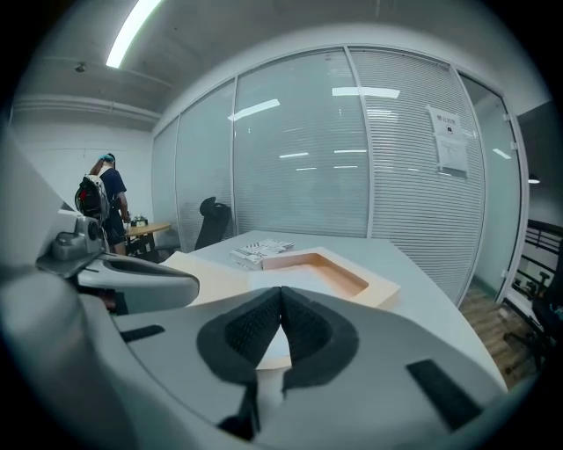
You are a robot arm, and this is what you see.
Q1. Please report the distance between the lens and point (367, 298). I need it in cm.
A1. It's 21.1 cm away.

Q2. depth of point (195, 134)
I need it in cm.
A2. Point (195, 134) sits about 125.7 cm away.

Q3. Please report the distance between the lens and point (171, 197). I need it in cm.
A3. It's about 161.7 cm away.

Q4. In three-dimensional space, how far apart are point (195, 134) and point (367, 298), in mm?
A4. Around 1996 mm.

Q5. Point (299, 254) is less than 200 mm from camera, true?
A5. No

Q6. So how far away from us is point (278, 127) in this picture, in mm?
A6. Looks like 903 mm.

